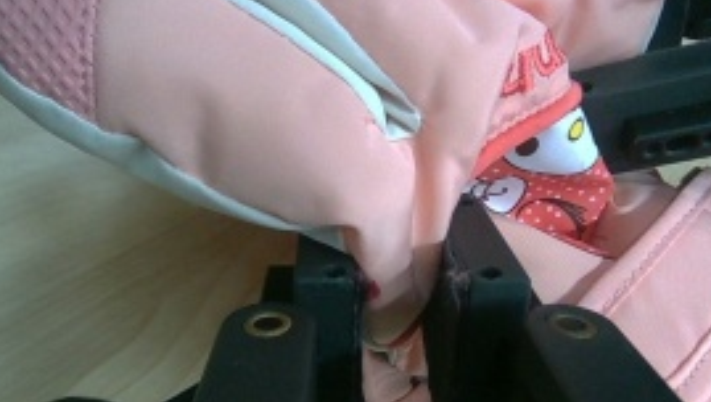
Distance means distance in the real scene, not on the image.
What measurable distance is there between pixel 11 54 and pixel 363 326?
0.209 feet

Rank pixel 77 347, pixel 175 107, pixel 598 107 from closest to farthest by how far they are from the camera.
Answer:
1. pixel 175 107
2. pixel 598 107
3. pixel 77 347

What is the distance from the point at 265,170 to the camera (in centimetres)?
7.6

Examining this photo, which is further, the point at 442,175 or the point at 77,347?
the point at 77,347

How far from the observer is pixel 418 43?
78 mm

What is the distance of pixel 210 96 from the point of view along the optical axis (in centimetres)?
7.1

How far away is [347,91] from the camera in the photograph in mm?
76

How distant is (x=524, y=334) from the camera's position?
7.0cm

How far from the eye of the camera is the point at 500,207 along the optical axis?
0.331 feet

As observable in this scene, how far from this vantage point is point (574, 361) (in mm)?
63

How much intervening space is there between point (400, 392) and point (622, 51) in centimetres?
7.1

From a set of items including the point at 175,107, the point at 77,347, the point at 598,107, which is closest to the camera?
the point at 175,107

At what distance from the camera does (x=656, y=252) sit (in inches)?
3.81

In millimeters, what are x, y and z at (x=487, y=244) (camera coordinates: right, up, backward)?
(19, -6, -84)

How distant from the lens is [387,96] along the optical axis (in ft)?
0.264

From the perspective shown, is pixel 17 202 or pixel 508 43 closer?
pixel 508 43

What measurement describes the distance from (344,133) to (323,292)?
0.022m

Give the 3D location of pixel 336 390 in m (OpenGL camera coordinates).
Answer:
(-0.003, -0.027, -0.081)

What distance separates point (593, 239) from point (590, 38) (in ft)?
0.113

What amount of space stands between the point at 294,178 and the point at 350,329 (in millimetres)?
23

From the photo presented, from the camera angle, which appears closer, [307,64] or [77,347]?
[307,64]

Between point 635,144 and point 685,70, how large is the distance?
0.023 m

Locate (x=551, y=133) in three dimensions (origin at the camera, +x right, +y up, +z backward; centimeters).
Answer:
(3.1, 1.1, -9.3)
